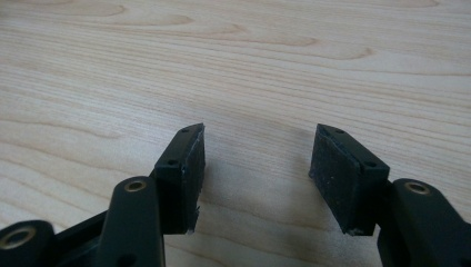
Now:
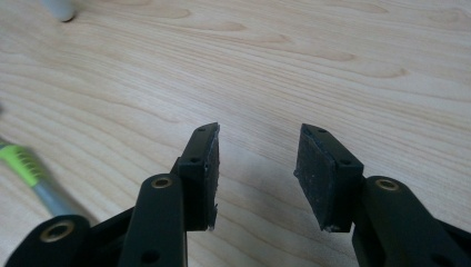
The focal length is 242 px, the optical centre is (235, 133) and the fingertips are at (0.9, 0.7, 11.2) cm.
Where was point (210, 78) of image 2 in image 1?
[156, 79]
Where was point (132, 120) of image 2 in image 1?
[56, 143]
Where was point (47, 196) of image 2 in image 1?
out of view
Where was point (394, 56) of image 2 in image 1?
[357, 36]
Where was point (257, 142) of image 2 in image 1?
[220, 148]
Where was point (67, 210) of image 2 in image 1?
out of view
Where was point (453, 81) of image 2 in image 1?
[419, 56]
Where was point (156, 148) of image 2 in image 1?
[90, 175]
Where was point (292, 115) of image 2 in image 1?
[259, 111]
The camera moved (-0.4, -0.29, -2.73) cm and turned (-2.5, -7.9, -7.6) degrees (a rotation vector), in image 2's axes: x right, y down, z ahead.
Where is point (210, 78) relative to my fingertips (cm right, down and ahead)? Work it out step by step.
Match in image 1: (156, 79)
Lens distortion: small
With the camera's turn undone = (156, 79) rotated by (2.5, 7.9, 7.6) degrees = (199, 62)
Parallax in y = 62 − 78 = -16 px
Pixels from centre = 62 − 133 = -71 px
Depth = (focal length × move down − pixels from centre × move ahead) ÷ parallax = (242 × (-0.29) − (-71) × (-2.73)) ÷ (-16) = (-70.18 − 193.83) ÷ (-16) = -264.01 ÷ (-16) = 16.5 cm
Right of the camera = (x − centre x) × depth ÷ focal length = (210 − 235) × 16.5 ÷ 242 = -1.7 cm
Down from the camera = (y − centre y) × depth ÷ focal length = (78 − 133) × 16.5 ÷ 242 = -3.8 cm
Offset = (right, down, depth) − fingertips = (-1.7, -3.8, 16.5) − (0.9, 0.7, 11.2) = (-2.6, -4.5, 5.3) cm
Between the fingers? no
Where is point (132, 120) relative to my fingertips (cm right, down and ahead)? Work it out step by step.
Match in image 1: (56, 143)
Lens distortion: small
With the camera's turn undone = (56, 143) rotated by (2.5, 7.9, 7.6) degrees = (104, 112)
Parallax in x = 104 − 132 = -28 px
Pixels from centre = 104 − 235 = -131 px
Depth = (focal length × move right − pixels from centre × move ahead) ÷ parallax = (242 × (-0.4) − (-131) × (-2.73)) ÷ (-28) = (-96.8 − 357.63) ÷ (-28) = -454.43 ÷ (-28) = 16.2 cm
Right of the camera = (x − centre x) × depth ÷ focal length = (132 − 235) × 16.2 ÷ 242 = -6.9 cm
Down from the camera = (y − centre y) × depth ÷ focal length = (120 − 133) × 16.2 ÷ 242 = -0.9 cm
Offset = (right, down, depth) − fingertips = (-6.9, -0.9, 16.2) − (0.9, 0.7, 11.2) = (-7.8, -1.6, 5.0) cm
Between the fingers? no
